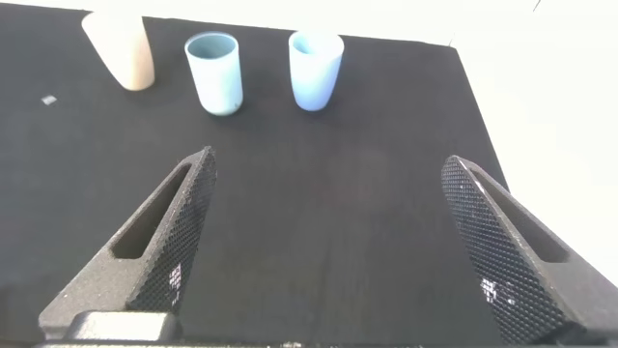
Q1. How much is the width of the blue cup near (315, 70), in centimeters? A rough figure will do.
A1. about 7 centimeters

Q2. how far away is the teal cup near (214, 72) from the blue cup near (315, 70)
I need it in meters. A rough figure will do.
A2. about 0.14 meters

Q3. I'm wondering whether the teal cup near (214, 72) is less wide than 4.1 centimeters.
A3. no

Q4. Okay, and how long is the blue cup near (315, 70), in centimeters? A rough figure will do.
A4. about 12 centimeters

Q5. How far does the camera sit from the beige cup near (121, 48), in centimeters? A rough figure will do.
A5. about 45 centimeters

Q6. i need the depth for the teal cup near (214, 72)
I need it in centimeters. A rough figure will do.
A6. about 42 centimeters

